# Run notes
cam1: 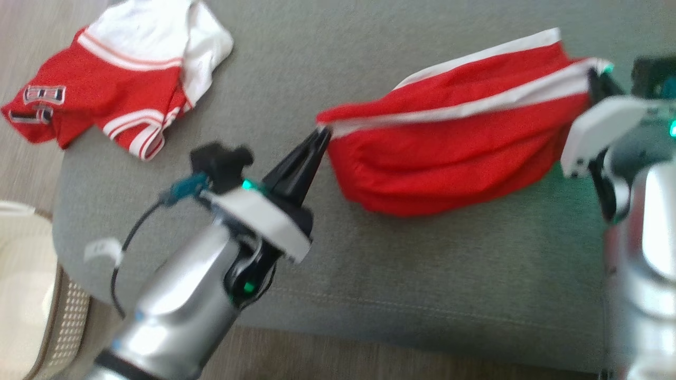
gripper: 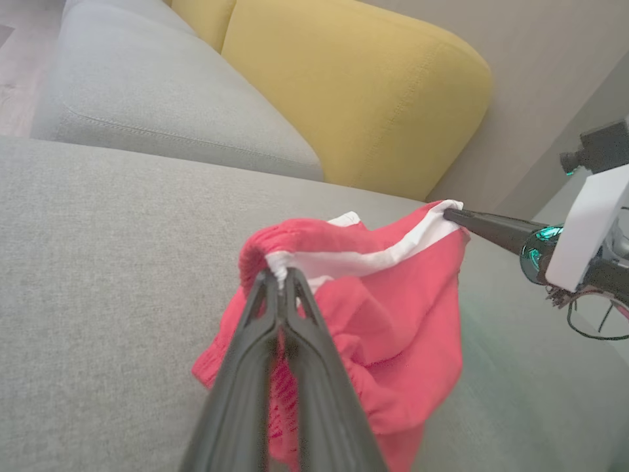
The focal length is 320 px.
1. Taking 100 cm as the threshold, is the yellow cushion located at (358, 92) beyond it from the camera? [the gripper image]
No
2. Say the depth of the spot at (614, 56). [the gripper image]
62.4 cm
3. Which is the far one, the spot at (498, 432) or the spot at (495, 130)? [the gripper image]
The spot at (495, 130)
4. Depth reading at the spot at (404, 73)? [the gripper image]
64.5 cm
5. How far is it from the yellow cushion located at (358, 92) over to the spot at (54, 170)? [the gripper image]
62.1 cm
